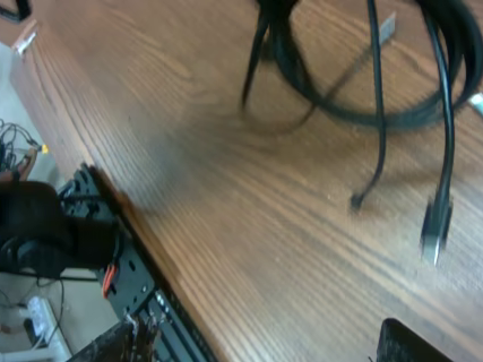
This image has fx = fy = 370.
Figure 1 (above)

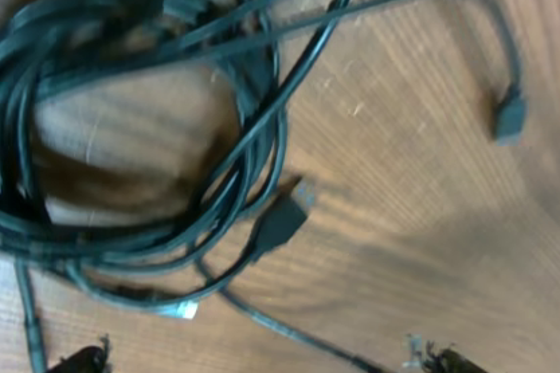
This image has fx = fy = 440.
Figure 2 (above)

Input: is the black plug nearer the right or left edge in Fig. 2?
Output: right
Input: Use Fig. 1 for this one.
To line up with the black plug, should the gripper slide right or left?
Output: right
